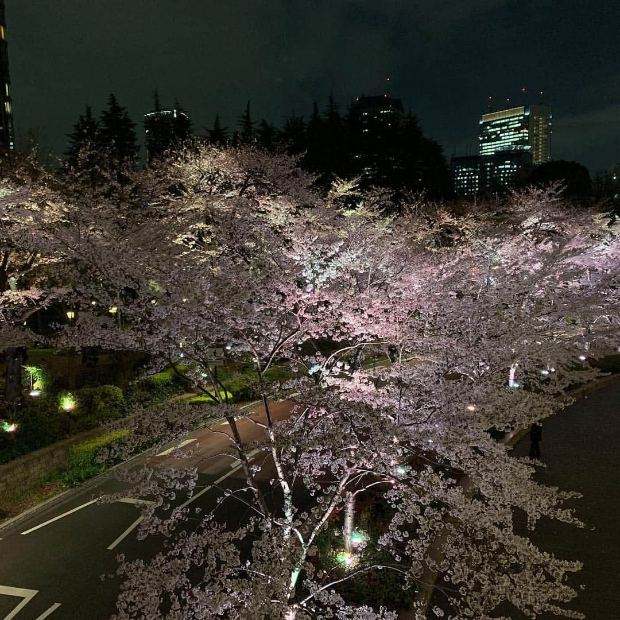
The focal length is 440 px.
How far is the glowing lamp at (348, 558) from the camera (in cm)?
691.0
